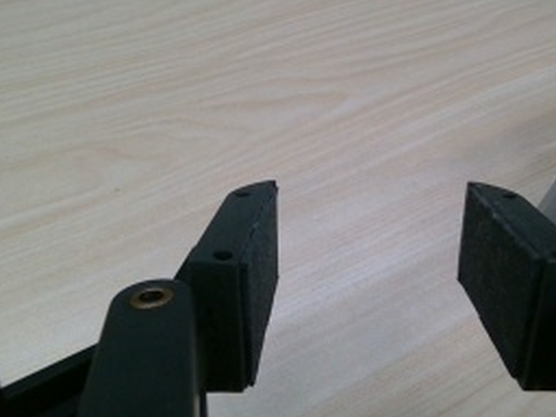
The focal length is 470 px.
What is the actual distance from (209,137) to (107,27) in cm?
11.5

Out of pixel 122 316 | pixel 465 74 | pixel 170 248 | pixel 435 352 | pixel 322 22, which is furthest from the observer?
pixel 322 22

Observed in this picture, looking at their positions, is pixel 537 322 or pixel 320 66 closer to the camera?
pixel 537 322

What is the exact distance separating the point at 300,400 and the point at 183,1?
0.259 meters

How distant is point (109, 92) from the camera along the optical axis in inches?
9.94

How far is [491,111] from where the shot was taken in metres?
0.238

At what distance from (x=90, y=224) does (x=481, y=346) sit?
15.8cm

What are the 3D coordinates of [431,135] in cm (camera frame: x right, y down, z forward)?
(7.6, -3.6, 22.8)

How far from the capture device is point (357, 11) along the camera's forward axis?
302 millimetres

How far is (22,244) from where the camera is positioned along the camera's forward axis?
0.195 meters

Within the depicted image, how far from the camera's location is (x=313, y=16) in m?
0.298

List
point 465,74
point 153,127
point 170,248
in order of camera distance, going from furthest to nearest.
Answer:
point 465,74
point 153,127
point 170,248

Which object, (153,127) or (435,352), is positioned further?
(153,127)

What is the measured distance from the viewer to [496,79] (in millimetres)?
256

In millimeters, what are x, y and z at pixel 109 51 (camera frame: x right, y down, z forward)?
(-91, -87, 276)

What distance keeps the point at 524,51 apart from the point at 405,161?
0.131m

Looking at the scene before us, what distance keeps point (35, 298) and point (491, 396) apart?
0.163m

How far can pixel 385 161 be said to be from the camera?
217 mm

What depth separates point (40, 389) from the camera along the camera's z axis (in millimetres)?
71

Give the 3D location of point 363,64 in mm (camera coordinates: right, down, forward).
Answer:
(49, -82, 266)

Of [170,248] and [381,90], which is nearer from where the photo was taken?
[170,248]

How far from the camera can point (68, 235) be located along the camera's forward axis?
7.73 inches

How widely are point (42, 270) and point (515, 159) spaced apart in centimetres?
20.9
